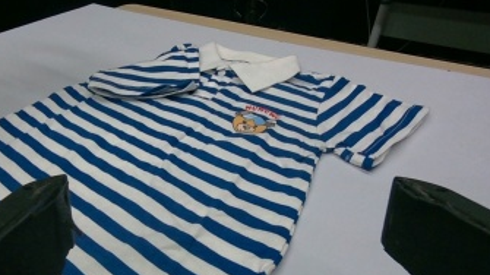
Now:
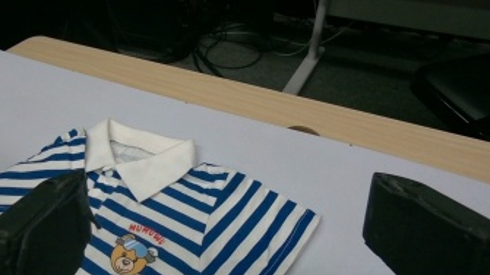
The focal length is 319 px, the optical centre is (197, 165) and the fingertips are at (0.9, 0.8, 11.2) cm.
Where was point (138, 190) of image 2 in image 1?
[252, 83]
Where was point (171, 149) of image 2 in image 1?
[279, 59]
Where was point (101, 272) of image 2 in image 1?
[225, 131]
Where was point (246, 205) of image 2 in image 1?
[353, 99]
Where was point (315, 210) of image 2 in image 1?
[422, 105]
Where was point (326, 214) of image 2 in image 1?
[433, 110]
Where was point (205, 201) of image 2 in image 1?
[314, 94]
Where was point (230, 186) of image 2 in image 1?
[336, 87]
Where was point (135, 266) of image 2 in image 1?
[256, 129]
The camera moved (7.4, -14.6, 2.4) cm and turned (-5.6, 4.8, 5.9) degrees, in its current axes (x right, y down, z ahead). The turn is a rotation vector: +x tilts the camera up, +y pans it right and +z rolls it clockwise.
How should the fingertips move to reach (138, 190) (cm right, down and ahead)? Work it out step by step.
Match in image 1: (252, 83)
Lens distortion: small
Without the rotation = (252, 83) rotated by (5.6, -4.8, -5.9) degrees = (216, 46)
Shift in y = 46 - 190 = -144 px
Pixels from centre = 46 - 165 = -119 px
Depth = (focal length * move down - pixels from centre * move ahead) / shift = (319 * (-14.6) - (-119) * 2.4) / (-144) = (-4657.4 - (-285.6)) / (-144) = -4371.8 / (-144) = 30.4 cm
Right of the camera = (x - centre x) * depth / focal length = (138 - 197) * 30.4 / 319 = -5.6 cm
Down from the camera = (y - centre y) * depth / focal length = (190 - 165) * 30.4 / 319 = 2.4 cm
Offset = (right, down, depth) - fingertips = (-5.6, 2.4, 30.4) - (0.9, 0.8, 11.2) = (-6.5, 1.6, 19.2) cm
Would the fingertips close on that exact spot? no
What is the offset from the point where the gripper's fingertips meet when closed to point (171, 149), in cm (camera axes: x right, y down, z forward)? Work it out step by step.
Match in image 1: (279, 59)
Lens distortion: small
Without the rotation = (279, 59) rotated by (5.6, -4.8, -5.9) degrees = (241, 18)
Shift in y = 18 - 149 = -131 px
Pixels from centre = 18 - 165 = -147 px
Depth = (focal length * move down - pixels from centre * move ahead) / shift = (319 * (-14.6) - (-147) * 2.4) / (-131) = (-4657.4 - (-352.8)) / (-131) = -4304.6 / (-131) = 32.9 cm
Right of the camera = (x - centre x) * depth / focal length = (171 - 197) * 32.9 / 319 = -2.7 cm
Down from the camera = (y - centre y) * depth / focal length = (149 - 165) * 32.9 / 319 = -1.7 cm
Offset = (right, down, depth) - fingertips = (-2.7, -1.7, 32.9) - (0.9, 0.8, 11.2) = (-3.6, -2.5, 21.7) cm
Would the fingertips close on that exact spot? no
